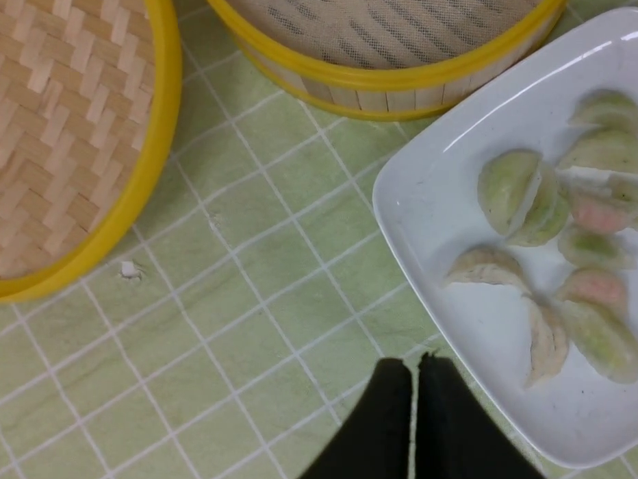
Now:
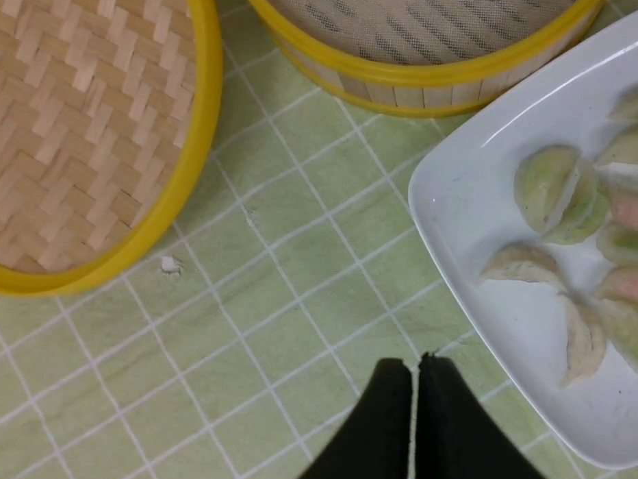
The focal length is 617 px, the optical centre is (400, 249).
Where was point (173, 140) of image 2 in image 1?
[131, 143]
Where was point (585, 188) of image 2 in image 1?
[547, 191]
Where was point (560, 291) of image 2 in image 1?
[523, 293]
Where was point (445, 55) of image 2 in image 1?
[409, 59]
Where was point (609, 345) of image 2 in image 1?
[572, 345]
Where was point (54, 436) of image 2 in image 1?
[11, 447]
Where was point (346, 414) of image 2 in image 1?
[311, 418]
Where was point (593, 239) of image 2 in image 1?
[555, 241]
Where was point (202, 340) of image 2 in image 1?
[164, 347]
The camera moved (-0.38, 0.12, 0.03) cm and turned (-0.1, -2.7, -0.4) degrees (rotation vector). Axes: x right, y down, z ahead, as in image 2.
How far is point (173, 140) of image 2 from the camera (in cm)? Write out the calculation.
Match in image 1: (131, 143)
Lens distortion: small
With the camera's turn undone = (131, 143) rotated by (0.1, 2.7, 0.4) degrees = (166, 142)
Shift in x = 166 − 173 = -7 px, too small to triangulate
Depth by eye ≈ 37.2 cm
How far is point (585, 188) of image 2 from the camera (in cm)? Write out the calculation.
Match in image 1: (547, 191)
Lens distortion: small
With the camera's turn undone = (547, 191) rotated by (0.1, 2.7, 0.4) degrees = (579, 190)
Shift in x = 579 − 585 = -6 px, too small to triangulate
Depth by eye ≈ 39.4 cm
